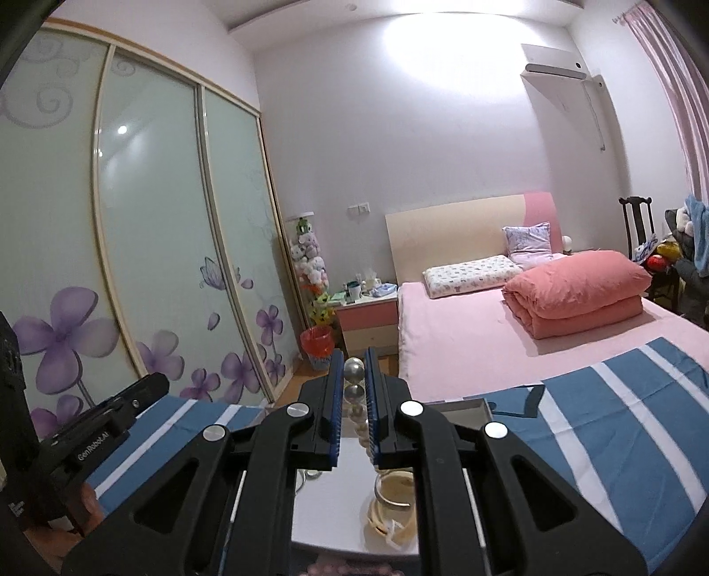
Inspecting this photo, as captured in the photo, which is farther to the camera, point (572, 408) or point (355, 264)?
point (355, 264)

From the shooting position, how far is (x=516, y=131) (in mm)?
1764

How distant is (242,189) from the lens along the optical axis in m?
1.773

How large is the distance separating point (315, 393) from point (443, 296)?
1.729 m

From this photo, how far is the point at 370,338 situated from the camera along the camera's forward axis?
2040mm

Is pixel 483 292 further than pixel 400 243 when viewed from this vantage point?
No

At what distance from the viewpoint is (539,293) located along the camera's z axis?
0.921 metres

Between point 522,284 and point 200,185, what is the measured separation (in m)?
1.815

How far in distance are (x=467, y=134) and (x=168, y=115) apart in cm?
216.8

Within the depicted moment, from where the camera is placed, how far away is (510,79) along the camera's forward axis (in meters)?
1.630

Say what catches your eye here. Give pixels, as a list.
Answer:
- pearl strand (354, 390)

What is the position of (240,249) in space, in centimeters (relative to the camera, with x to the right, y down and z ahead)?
(-74.8, -25.2, 168.2)

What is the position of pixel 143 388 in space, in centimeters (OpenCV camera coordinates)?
(-14.6, 7.0, 13.8)

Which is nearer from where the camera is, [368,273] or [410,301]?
[410,301]

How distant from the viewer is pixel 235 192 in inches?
66.81

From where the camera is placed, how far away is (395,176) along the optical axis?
2.063 metres

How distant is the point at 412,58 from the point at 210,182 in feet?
6.570

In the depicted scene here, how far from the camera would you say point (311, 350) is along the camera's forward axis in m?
2.014
